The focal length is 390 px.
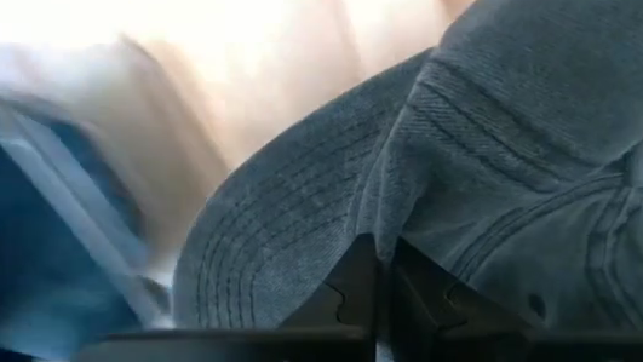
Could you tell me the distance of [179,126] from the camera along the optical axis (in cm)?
25.6

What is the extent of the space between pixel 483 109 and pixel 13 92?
12.35 inches

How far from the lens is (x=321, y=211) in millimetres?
126

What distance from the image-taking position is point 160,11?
22.7cm

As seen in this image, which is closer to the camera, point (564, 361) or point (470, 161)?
point (564, 361)

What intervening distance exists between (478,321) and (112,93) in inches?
10.48

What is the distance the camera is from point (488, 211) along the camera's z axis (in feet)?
0.356

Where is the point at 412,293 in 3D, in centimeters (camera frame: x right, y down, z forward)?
(1.7, 2.1, 7.1)

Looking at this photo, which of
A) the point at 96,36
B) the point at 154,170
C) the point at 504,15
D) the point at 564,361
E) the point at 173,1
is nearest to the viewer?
the point at 564,361

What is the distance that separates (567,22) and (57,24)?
0.904 ft

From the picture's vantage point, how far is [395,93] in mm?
117

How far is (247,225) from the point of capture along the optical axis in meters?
0.134

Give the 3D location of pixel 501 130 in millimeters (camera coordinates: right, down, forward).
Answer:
(45, -13, 95)

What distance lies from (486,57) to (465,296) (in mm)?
59

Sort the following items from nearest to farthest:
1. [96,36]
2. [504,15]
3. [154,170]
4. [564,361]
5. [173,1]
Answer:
[564,361] → [504,15] → [173,1] → [96,36] → [154,170]

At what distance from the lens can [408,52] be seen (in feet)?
0.658

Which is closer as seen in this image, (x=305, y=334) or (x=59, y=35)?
(x=305, y=334)

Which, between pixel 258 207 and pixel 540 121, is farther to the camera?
pixel 258 207

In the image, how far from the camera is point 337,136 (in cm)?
12.3

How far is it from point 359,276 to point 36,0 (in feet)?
0.903

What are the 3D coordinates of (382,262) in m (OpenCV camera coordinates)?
(0.014, 0.018, 0.087)

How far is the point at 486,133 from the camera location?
95mm

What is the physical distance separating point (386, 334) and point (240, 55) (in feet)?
0.600
